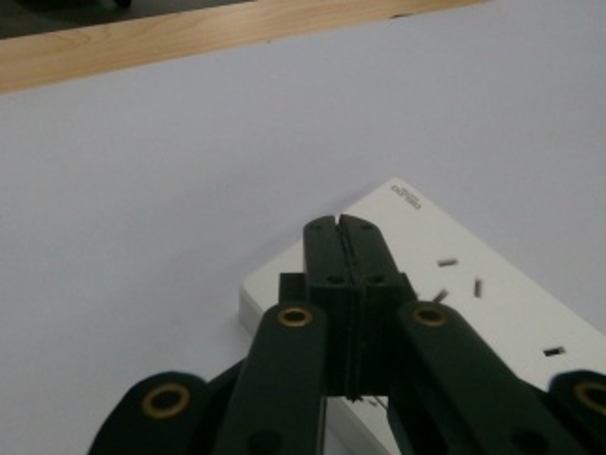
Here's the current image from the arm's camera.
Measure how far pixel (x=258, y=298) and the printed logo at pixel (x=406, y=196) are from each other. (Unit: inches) 3.0
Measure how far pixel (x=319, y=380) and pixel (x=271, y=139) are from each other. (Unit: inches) 7.0
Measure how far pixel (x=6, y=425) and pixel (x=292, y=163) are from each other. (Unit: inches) 6.1
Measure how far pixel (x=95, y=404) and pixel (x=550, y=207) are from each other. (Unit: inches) 8.7
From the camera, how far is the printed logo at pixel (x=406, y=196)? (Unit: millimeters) 171
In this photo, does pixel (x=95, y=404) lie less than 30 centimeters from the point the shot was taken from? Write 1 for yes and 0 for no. 1
